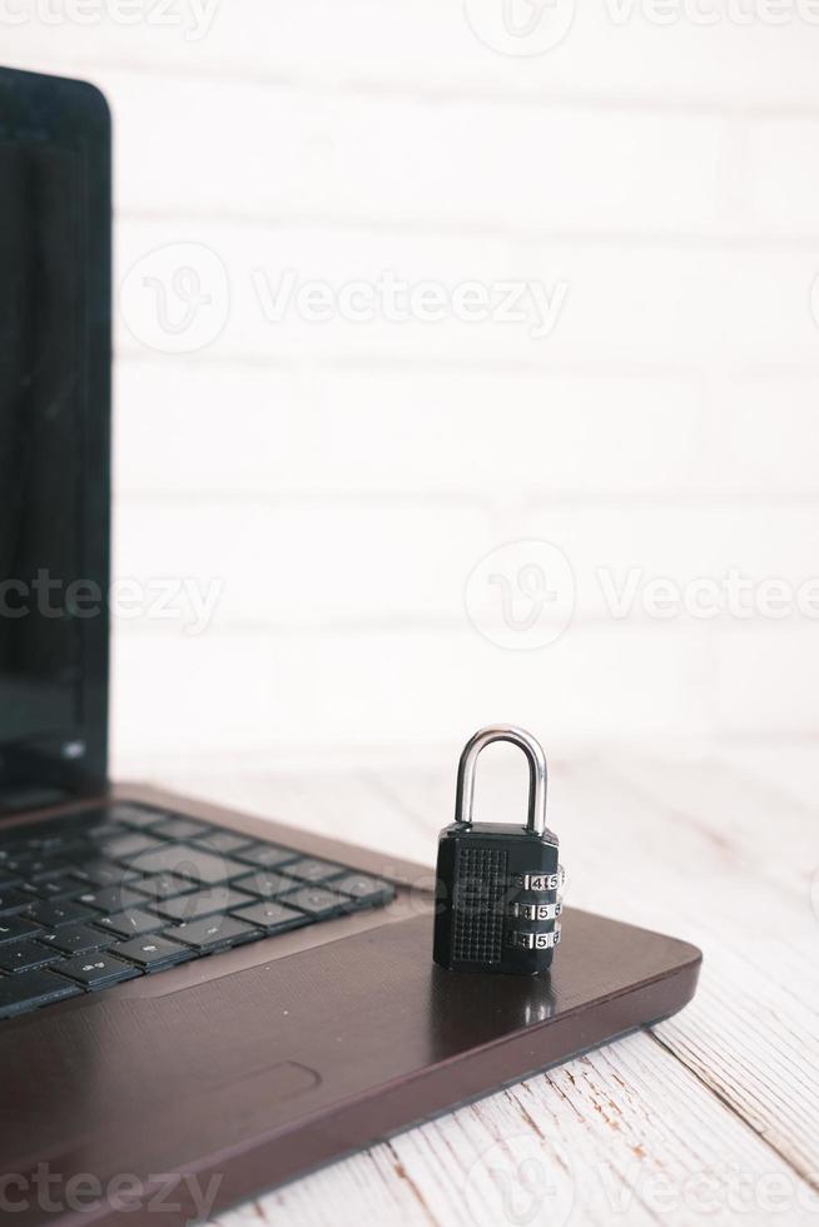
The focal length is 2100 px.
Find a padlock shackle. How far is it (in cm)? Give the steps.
Position in the image: (534, 773)
Endpoints: (463, 751), (545, 794)
Apparent size = √((545 - 463)² + (794 - 751)²) = 93 px
Real size ≈ 2.3 cm
Depth = focal length × real size / apparent size = 2100 × 2.3 / 93 = 51.9 cm
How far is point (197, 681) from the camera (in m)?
0.875
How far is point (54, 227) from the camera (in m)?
0.656
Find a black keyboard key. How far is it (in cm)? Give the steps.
Position in the image: (189, 864)
Endpoints: (135, 858), (246, 872)
Apparent size = √((246 - 135)² + (872 - 858)²) = 112 px
Real size ≈ 3.1 cm
Depth = focal length × real size / apparent size = 2100 × 3.1 / 112 = 58.1 cm
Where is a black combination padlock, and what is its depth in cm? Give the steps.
Position in the image: (499, 875)
Endpoints: (494, 970), (504, 725)
Apparent size = √((504 - 494)² + (970 - 725)²) = 245 px
Real size ≈ 6.1 cm
Depth = focal length × real size / apparent size = 2100 × 6.1 / 245 = 52.3 cm
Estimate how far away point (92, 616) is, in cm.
67.7
